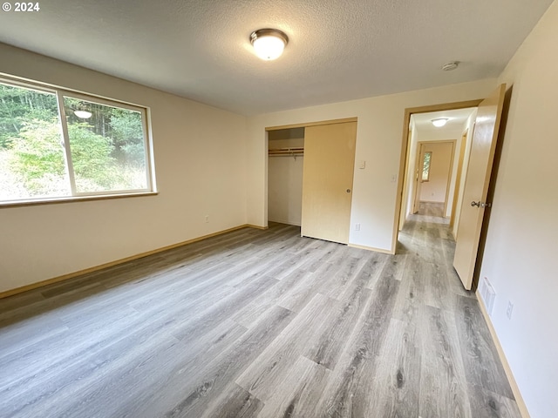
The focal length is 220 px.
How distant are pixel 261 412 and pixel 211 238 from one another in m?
3.15

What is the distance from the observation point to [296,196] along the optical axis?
16.7 ft

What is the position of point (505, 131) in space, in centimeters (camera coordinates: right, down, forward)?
(206, -70, 202)

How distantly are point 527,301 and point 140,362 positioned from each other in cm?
238

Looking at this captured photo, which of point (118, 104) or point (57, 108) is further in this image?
point (118, 104)

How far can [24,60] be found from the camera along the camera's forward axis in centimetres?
204

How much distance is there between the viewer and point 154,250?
3277mm

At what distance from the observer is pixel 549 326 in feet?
3.45

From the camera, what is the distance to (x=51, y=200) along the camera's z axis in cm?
229

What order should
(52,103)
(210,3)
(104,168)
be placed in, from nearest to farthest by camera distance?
(210,3) → (52,103) → (104,168)

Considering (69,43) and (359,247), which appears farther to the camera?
(359,247)

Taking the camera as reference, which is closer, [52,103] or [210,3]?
[210,3]

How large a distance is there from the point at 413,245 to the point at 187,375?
3.76m

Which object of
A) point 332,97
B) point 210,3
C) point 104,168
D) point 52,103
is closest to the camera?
point 210,3

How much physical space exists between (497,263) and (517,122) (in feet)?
3.75

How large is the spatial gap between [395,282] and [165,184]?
3311mm

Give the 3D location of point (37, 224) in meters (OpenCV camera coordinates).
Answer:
(-2.42, 0.15, 2.23)

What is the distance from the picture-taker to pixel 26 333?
1.67 metres

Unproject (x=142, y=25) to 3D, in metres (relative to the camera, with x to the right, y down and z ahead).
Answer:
(-1.02, -1.37, 1.66)

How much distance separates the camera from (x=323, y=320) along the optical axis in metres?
1.87

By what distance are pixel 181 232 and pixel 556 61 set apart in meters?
4.14

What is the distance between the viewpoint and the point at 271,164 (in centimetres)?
531

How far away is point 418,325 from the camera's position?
181 centimetres
